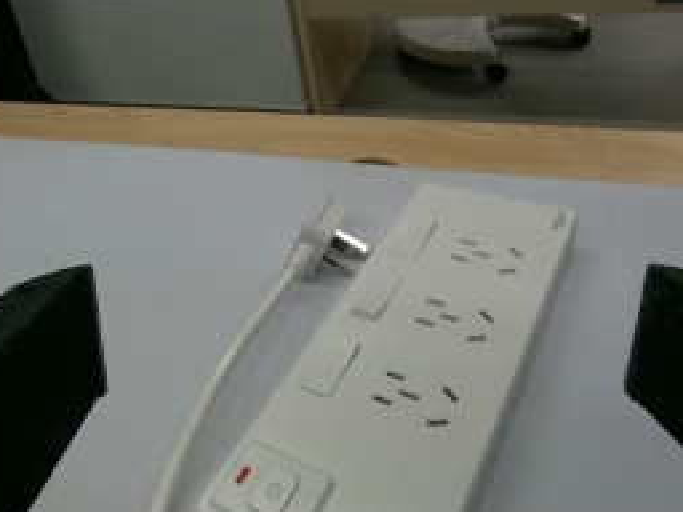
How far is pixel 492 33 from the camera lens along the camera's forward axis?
6.734 feet

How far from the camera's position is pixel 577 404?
0.25 m

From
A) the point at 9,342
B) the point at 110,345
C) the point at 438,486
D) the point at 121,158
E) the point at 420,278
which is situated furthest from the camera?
the point at 121,158

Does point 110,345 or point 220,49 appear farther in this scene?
point 220,49

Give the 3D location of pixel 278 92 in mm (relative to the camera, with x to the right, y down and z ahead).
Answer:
(-178, -463, 1621)

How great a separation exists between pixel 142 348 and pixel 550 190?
0.25m

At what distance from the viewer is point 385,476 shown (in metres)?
0.21

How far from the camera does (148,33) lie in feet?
5.23

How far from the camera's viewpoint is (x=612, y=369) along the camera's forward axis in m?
0.26

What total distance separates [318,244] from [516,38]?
6.426ft

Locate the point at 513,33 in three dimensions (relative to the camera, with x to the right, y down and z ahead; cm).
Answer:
(59.7, -77.7, 203.6)

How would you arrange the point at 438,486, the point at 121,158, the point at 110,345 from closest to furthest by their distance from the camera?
1. the point at 438,486
2. the point at 110,345
3. the point at 121,158

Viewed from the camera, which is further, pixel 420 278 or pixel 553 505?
pixel 420 278

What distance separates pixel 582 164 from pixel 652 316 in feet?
1.15

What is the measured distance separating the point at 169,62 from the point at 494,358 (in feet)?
5.32

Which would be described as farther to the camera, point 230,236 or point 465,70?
point 465,70

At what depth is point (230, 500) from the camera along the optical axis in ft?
0.67

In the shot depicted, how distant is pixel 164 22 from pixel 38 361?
1682 mm

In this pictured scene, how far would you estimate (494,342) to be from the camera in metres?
0.25

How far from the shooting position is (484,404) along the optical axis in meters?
0.23

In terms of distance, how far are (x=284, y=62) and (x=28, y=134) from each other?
1095 mm

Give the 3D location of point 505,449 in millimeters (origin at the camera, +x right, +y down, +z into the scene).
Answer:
(66, 78, 239)

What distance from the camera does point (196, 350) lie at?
294mm
